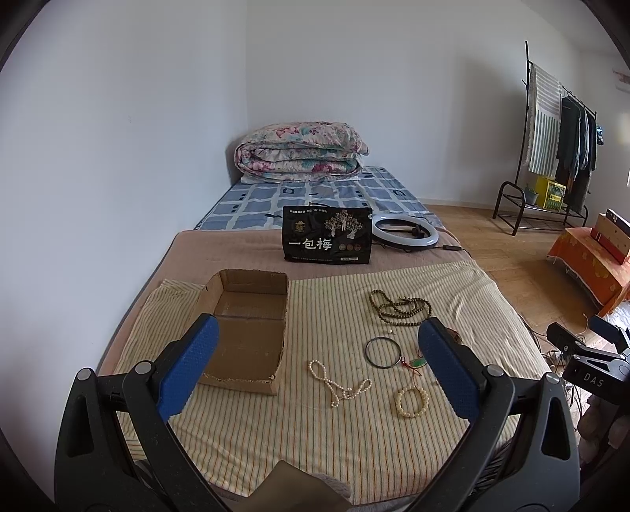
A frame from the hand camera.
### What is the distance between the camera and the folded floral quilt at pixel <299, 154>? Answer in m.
It's about 1.266 metres away.

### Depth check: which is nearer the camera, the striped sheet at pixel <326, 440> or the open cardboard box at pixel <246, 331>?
The striped sheet sits closer.

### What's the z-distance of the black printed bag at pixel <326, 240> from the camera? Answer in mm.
Around 636 millimetres.

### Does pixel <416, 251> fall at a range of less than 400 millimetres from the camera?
No.

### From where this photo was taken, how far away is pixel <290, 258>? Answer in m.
It's about 0.665 metres away.

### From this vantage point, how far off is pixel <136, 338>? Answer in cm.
The camera is 39.5 centimetres from pixel <136, 338>.

